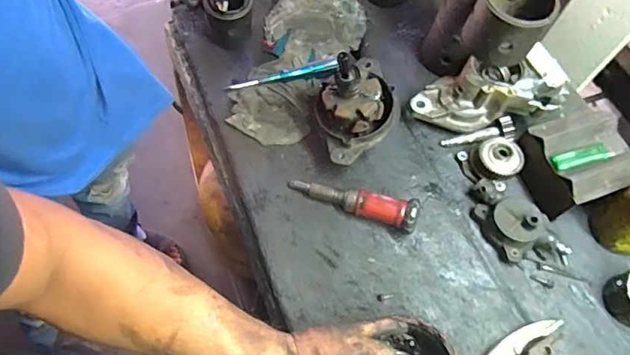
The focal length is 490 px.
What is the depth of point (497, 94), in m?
0.69
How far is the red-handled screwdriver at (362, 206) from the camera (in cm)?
70.1
